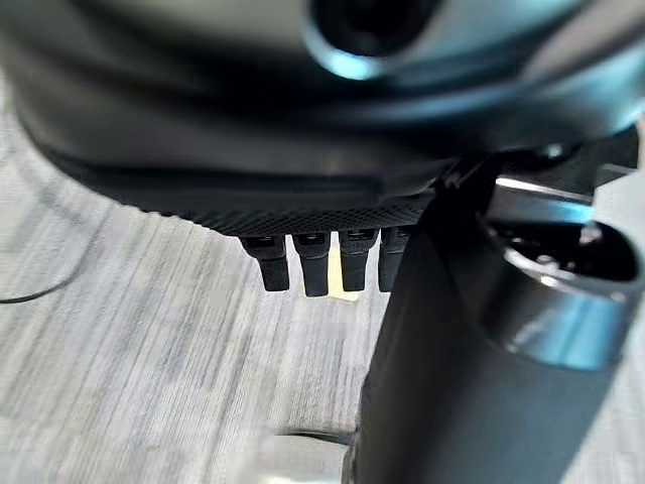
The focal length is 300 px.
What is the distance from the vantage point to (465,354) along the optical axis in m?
0.07

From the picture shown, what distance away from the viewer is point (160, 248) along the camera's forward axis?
2.266 feet

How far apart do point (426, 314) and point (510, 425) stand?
2.8 cm

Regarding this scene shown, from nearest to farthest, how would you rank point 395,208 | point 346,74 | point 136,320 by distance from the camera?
point 346,74 < point 395,208 < point 136,320

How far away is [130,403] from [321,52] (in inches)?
28.43

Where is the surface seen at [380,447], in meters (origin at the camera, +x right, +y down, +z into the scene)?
(0.013, 0.058, 0.092)

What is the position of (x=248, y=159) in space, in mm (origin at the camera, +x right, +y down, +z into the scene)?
(-18, -19, 61)

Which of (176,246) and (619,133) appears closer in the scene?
(619,133)

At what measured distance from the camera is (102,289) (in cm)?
64.2

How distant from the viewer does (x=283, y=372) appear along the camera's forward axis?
62.4 cm

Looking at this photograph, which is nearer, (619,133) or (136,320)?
(619,133)

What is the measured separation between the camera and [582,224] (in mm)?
62

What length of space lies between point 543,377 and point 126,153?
0.09 m

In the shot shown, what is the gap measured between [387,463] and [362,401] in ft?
0.07

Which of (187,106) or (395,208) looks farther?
(395,208)

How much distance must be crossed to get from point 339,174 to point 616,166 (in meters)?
0.06

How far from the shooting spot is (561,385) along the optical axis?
0.205 feet

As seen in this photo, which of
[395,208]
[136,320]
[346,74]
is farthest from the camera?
[136,320]

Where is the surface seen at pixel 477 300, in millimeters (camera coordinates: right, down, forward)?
(28, 10, 62)

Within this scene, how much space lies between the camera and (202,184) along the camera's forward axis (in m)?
0.06

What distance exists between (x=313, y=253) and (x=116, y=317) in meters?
0.66

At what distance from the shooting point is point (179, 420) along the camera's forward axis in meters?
0.57

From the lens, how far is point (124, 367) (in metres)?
0.59
